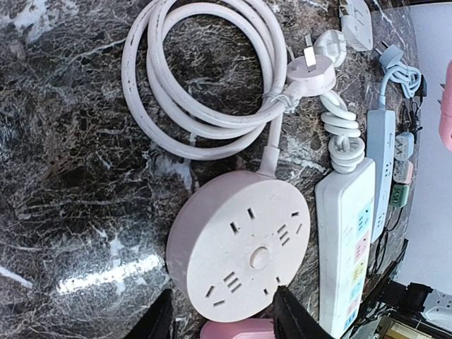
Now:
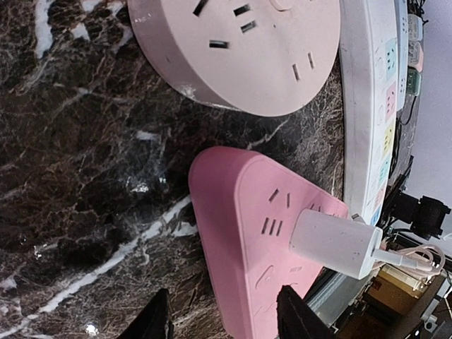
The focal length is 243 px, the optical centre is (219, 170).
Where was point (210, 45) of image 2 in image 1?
[214, 305]
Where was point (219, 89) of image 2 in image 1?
[218, 319]
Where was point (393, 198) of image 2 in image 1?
[381, 286]
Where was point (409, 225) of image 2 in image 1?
[396, 308]
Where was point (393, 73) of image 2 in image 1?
[366, 226]
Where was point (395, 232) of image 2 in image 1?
[387, 311]
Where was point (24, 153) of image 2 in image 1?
[112, 332]
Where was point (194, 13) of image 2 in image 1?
[206, 296]
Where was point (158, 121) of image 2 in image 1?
[185, 312]
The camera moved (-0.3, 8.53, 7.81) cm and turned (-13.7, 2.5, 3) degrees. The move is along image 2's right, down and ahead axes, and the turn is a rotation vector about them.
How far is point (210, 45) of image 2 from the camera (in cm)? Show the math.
Match in image 1: (214, 305)
Lens distortion: too large to triangulate
Depth by eye ≈ 6.6 cm
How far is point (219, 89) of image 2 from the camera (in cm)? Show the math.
Match in image 1: (218, 319)
Lens distortion: too large to triangulate
Depth by eye ≈ 7.3 cm
